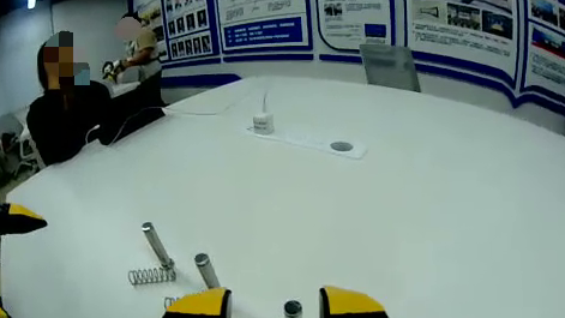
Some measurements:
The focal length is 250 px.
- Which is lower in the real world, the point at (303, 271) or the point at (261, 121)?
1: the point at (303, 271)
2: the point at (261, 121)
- 1
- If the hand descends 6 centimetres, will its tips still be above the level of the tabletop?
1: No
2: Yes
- 2
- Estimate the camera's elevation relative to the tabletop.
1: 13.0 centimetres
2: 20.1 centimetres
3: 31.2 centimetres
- 2
